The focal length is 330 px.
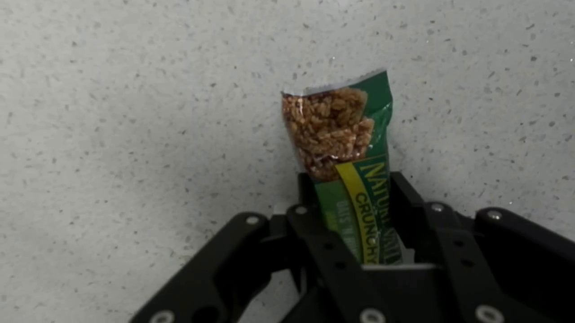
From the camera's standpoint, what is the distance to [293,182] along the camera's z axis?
0.174 m

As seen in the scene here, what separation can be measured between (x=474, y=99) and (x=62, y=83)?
204 mm

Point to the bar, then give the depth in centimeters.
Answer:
(346, 166), 14.6 centimeters

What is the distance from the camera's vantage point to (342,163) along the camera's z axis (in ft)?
0.479

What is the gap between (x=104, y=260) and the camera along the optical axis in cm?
18.7

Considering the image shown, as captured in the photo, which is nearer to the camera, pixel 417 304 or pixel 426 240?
pixel 417 304

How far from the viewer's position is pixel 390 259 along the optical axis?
0.521 ft

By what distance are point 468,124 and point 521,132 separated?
0.027 m

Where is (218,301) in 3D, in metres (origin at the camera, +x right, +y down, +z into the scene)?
(-0.018, 0.036, 0.081)

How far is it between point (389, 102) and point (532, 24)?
78 millimetres

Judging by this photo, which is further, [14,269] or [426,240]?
[14,269]

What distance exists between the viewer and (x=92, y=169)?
0.570 feet

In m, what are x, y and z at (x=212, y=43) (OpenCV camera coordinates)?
(-0.037, -0.055, 0.157)

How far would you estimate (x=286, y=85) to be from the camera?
16.1 centimetres

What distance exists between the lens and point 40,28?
0.156 m

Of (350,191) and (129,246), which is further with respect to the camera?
(129,246)

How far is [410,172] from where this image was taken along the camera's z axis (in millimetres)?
171

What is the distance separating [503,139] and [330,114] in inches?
3.71
